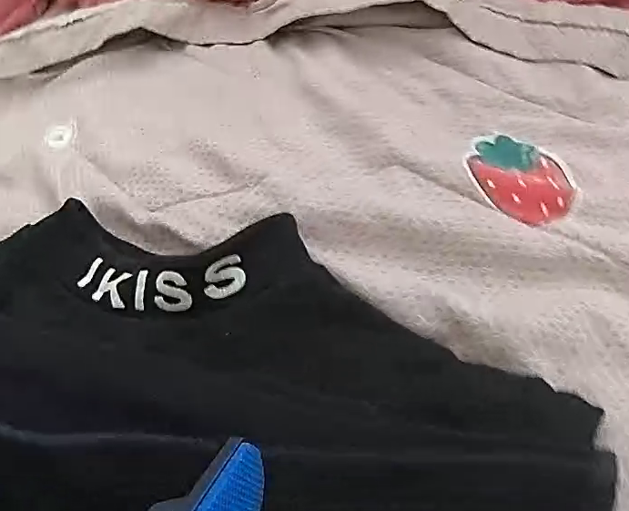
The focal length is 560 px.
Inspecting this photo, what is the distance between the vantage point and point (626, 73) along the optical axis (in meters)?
0.31

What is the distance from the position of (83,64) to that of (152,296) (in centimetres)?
27.4

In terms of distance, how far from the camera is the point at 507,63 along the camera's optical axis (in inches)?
13.21

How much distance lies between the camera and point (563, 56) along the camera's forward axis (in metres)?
0.33

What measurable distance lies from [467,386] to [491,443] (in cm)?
3.0

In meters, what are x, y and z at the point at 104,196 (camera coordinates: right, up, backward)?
(-0.124, 0.035, -0.309)

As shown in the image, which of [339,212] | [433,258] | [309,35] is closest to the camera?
[433,258]

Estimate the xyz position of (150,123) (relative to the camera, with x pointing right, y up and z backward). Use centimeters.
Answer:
(-11.1, 8.6, -35.1)

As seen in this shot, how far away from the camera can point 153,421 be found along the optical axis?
19.9 cm

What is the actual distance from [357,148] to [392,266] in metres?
0.08

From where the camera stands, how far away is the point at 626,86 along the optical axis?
30.2 cm

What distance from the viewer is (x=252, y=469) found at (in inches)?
4.65

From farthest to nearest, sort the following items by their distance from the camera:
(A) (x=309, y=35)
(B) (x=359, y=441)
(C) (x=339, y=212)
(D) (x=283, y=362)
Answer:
(A) (x=309, y=35)
(C) (x=339, y=212)
(D) (x=283, y=362)
(B) (x=359, y=441)

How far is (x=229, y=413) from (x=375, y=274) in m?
0.09

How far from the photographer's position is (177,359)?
0.22 meters

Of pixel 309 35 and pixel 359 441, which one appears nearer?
pixel 359 441

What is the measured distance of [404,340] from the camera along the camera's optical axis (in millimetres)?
217

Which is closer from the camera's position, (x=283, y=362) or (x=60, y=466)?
(x=60, y=466)

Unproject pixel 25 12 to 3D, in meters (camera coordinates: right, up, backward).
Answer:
(-0.380, 0.299, -0.585)

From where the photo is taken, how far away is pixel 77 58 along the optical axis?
41.8 cm

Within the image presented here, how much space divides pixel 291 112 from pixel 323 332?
0.529 feet

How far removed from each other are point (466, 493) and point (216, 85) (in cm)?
30.9

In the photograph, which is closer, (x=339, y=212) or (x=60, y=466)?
(x=60, y=466)
